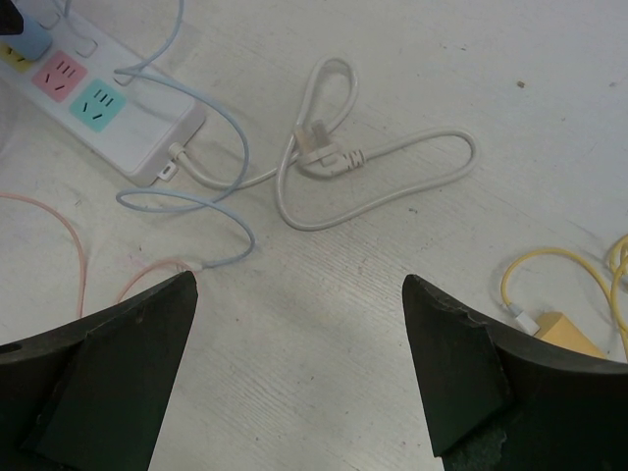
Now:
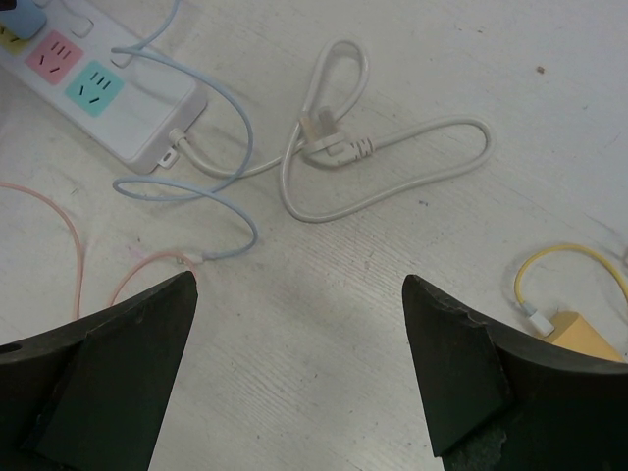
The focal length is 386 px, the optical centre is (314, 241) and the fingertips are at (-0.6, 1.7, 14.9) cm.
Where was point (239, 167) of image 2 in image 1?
[237, 178]
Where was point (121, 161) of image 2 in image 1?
[122, 174]
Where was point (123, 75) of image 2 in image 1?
[125, 92]
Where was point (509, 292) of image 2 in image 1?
[496, 294]
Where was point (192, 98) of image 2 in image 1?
[191, 115]
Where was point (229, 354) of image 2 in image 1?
[228, 358]
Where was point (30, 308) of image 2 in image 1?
[34, 316]
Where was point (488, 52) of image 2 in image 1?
[471, 68]
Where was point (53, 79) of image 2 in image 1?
[58, 97]
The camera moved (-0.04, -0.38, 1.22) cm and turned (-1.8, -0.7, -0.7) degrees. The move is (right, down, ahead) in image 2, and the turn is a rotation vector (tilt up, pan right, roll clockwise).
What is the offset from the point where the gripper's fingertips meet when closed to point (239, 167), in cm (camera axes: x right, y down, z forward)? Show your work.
In image 1: (237, 178)
Lens distortion: small
Without the rotation = (237, 178) rotated by (1.8, 0.7, 0.7) degrees = (242, 165)
Shift in x = 242 - 239 = 3 px, too small to triangulate
Depth ≈ 29.4 cm
Right of the camera = (x - centre x) * depth / focal length = (239 - 314) * 29.4 / 386 = -5.7 cm
Down from the camera = (y - centre y) * depth / focal length = (167 - 241) * 29.4 / 386 = -5.6 cm
Offset = (right, down, depth) - fingertips = (-5.7, -5.6, 29.4) - (-0.6, 1.7, 14.9) = (-5.1, -7.3, 14.5) cm
Between the fingers? no
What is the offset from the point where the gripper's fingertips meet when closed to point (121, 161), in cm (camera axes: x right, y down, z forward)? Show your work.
In image 1: (122, 174)
Lens distortion: small
Without the rotation = (122, 174) rotated by (1.8, 0.7, 0.7) degrees = (128, 160)
Shift in x = 128 - 121 = 7 px, too small to triangulate
Depth ≈ 27.7 cm
Right of the camera ≈ -14.0 cm
Down from the camera ≈ -5.8 cm
Offset = (right, down, depth) - fingertips = (-14.0, -5.8, 27.7) - (-0.6, 1.7, 14.9) = (-13.4, -7.5, 12.8) cm
Between the fingers? no
